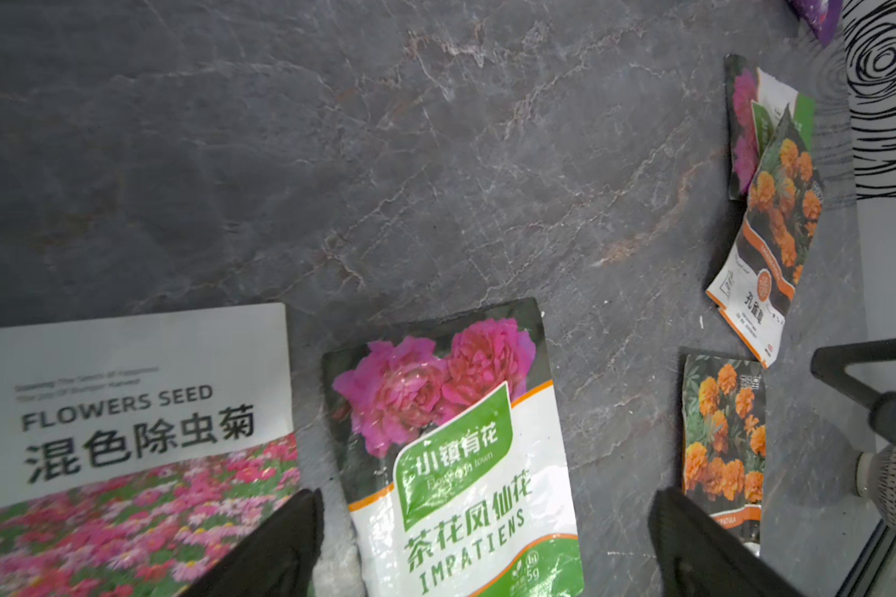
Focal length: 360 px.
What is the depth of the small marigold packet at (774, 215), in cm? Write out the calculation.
True size ≈ 17.3 cm
Opposite edges: (738, 334), (799, 136)
Size in pixels = √((799 − 738)² + (334 − 136)²) = 207 px
Depth = focal length × true size / size in pixels = 360 × 17.3 / 207 = 30.1 cm
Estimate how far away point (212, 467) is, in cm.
11.4
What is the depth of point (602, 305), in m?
0.21
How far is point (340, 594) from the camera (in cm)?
13.6
